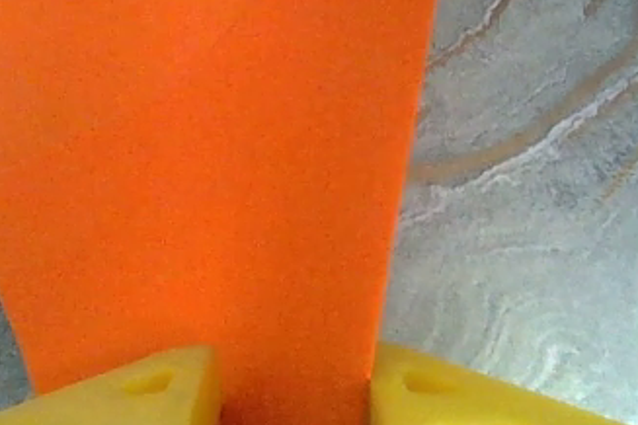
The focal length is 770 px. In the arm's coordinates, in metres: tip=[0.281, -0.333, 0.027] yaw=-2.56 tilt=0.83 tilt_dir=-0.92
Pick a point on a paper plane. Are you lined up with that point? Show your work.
Paper plane: pixel (174, 121)
Spot straight below the gripper: (281, 388)
Gap right in the image ≈ -0.015 m
Gap up in the image ≈ 0.037 m
Image right, in the arm's axes = (cos(yaw), sin(yaw)) = (cos(-2.56), sin(-2.56)) = (-0.836, -0.549)
Image up, in the arm's axes = (-sin(yaw), cos(yaw)) = (0.549, -0.836)
Move = gap right × image right + gap up × image up = -0.015 × (-0.836, -0.549) + 0.037 × (0.549, -0.836) = (0.033, -0.023) m
Goal = tip + move = (0.281, -0.333) + (0.033, -0.023) = (0.314, -0.356) m
Length of the move = √(0.033² + (-0.023)²) = 0.040 m
Lined up (within 0.02 m)? 0.040 ≥ 0.02, so no
